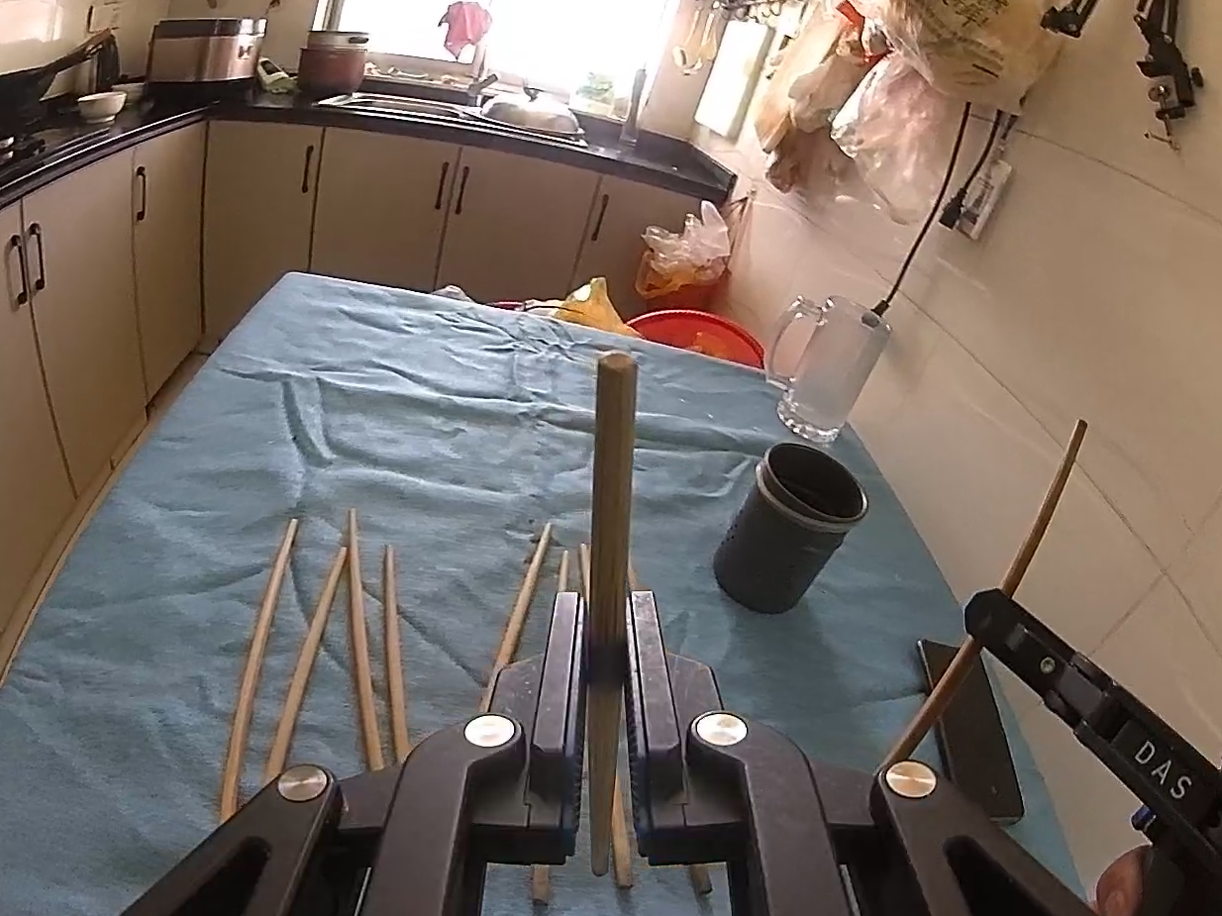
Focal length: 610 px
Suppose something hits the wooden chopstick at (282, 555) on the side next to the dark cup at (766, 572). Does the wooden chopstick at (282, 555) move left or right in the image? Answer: Left.
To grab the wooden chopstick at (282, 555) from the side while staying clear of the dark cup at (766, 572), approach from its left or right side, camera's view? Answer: Left.
